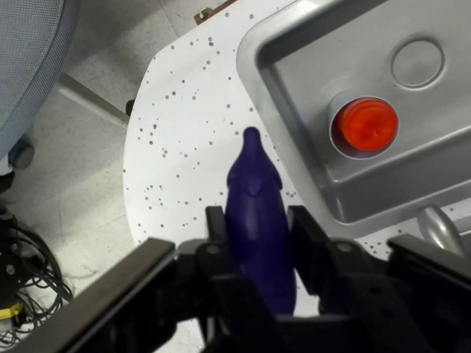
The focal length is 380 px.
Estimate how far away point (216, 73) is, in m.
0.297
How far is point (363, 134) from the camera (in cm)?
25.8
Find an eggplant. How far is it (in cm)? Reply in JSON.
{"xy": [255, 219], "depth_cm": 14.9}
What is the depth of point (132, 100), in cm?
82.6
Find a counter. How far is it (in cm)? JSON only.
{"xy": [170, 178], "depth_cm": 33.9}
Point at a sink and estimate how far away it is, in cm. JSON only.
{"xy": [463, 94], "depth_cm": 32.9}
